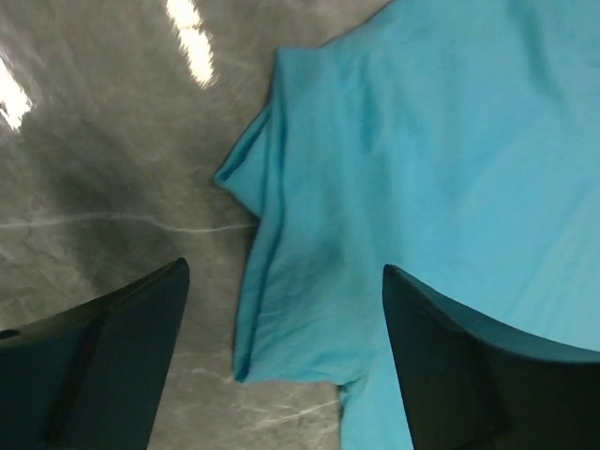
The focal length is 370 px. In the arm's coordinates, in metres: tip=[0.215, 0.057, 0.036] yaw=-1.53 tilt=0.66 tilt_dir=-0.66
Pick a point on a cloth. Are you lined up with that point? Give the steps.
Cloth: at (426, 144)
Spot straight below the gripper: (261, 246)
Error right in the picture ≈ 0.094 m
Error up in the picture ≈ 0.040 m
Picture right, in the arm's axes = (cos(yaw), sin(yaw)) = (cos(-1.53), sin(-1.53)) = (0.041, -0.999)
Picture up, in the arm's axes = (-sin(yaw), cos(yaw)) = (0.999, 0.041)
Move = error right × picture right + error up × picture up = 0.094 × (0.041, -0.999) + 0.040 × (0.999, 0.041) = (0.044, -0.092) m
New position = tip + move = (0.215, 0.057) + (0.044, -0.092) = (0.259, -0.035) m
Distance to move = √(0.044² + (-0.092)²) = 0.102 m
Lined up (within 0.02 m)? 0.102 ≥ 0.02, so no
